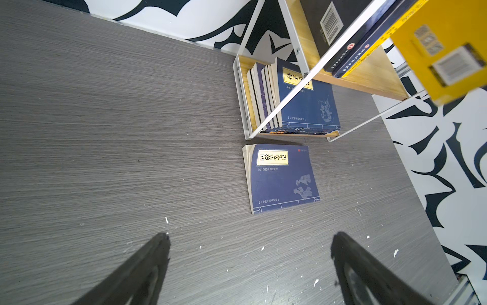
Input: Left of the end effector or right of it, where's the navy book @ <281, 183>?
[A] left
[B] right
Output: B
Input: What's the hand-relative offset to the dark book @ <398, 12>?
[A] left 0.15 m, down 0.12 m, forward 0.14 m
[B] left 0.15 m, up 0.12 m, forward 0.14 m
[C] right 0.15 m, up 0.12 m, forward 0.14 m
[D] right 0.15 m, down 0.12 m, forward 0.14 m
Output: C
Input: how far the yellow book @ <440, 41> from gripper fingers
[A] 0.31 m
[B] 0.14 m
[C] 1.49 m
[D] 0.68 m
Output: A
Input: Sideways move to line up with the yellow label @ <269, 157>, please.
[A] right 0.05 m
[B] left 0.05 m
Output: A
Input: Forward gap along the gripper's axis between gripper tips and the yellow label @ <269, 157>?
[A] 0.26 m
[B] 0.55 m
Output: A
Input: How far forward of the tool tip is the navy book @ <281, 183>, along the tool axis?
[A] 0.49 m
[B] 0.24 m
Output: B
